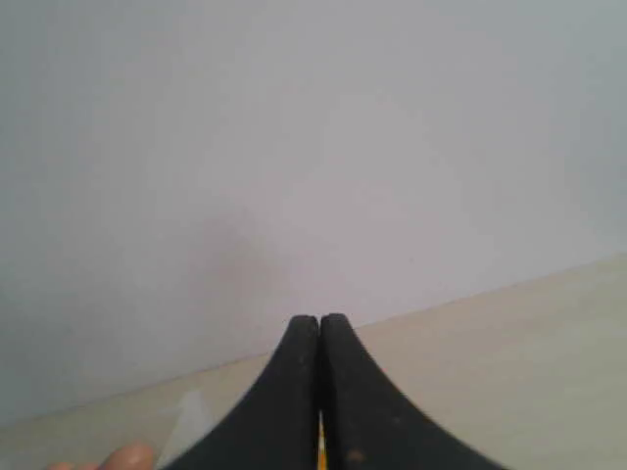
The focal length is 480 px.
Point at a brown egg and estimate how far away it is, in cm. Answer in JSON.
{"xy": [135, 455], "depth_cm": 50.1}
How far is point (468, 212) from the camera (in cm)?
68.2
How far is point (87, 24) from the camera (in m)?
0.621
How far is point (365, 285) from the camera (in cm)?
71.2
